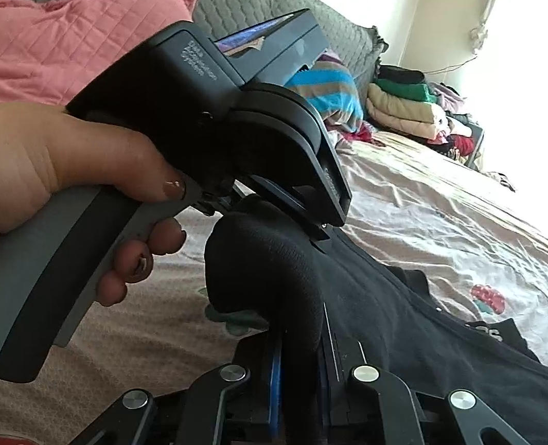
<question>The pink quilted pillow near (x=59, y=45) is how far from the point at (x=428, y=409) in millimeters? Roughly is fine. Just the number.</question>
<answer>729</answer>
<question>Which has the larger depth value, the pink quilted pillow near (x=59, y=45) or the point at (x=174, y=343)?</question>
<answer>pink quilted pillow near (x=59, y=45)</answer>
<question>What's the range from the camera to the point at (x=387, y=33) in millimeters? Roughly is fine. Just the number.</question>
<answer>2101</answer>
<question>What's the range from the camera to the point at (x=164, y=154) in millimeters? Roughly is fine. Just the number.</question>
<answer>107</answer>
